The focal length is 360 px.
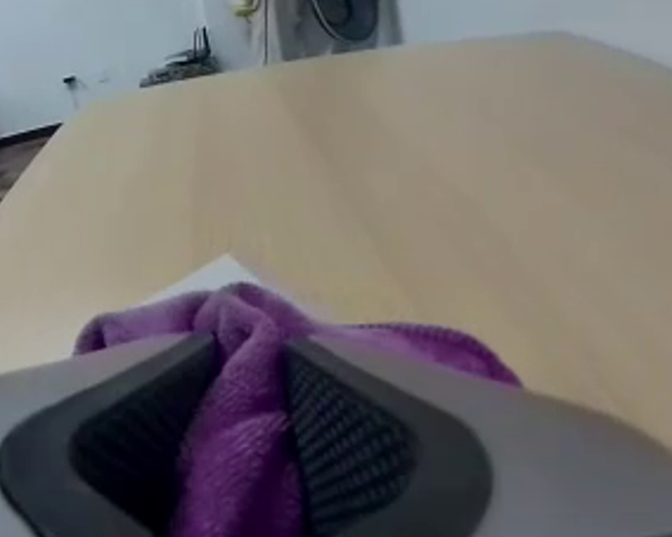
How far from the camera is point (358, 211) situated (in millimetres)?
250

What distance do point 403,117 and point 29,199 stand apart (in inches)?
15.23

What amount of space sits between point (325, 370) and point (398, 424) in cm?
2.4

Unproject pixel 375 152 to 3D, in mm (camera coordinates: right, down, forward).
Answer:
(37, -99, 305)

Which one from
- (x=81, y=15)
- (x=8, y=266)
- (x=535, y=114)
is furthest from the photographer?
(x=81, y=15)

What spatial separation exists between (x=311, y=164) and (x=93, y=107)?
15.45 inches

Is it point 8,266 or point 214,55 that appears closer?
point 8,266

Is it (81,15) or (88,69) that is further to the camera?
(88,69)

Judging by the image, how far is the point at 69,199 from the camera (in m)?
0.250

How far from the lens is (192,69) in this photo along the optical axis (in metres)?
2.021

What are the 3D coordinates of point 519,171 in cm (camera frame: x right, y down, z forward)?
(15.4, -7.1, 28.3)

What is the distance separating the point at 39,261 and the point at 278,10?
1545mm

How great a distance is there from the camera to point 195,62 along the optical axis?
1.987 meters

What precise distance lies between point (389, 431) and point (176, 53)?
2780mm

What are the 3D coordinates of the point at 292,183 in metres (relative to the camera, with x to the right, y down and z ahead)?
(-0.033, -0.066, 0.272)

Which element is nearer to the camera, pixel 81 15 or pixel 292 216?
pixel 292 216

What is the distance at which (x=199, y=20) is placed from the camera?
6.498ft

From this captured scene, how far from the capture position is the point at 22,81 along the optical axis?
5.745 ft

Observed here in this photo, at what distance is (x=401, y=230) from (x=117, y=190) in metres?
0.233

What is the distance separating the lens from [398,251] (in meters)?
0.224

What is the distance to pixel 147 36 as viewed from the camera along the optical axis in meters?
1.926

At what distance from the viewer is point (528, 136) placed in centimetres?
32.6

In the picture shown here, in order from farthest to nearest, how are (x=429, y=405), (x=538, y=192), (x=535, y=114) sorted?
(x=535, y=114), (x=538, y=192), (x=429, y=405)
